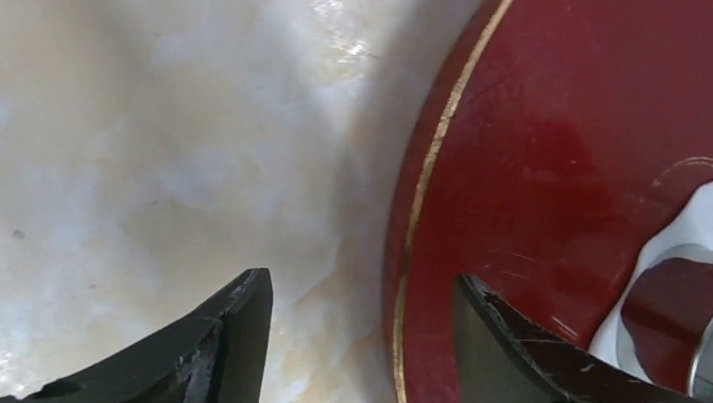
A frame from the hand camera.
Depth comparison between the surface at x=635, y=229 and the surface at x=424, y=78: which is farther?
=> the surface at x=635, y=229
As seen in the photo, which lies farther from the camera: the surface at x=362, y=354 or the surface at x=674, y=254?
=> the surface at x=674, y=254
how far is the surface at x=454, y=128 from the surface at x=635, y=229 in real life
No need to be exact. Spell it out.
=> ten centimetres
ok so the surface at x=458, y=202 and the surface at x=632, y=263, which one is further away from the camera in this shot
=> the surface at x=632, y=263
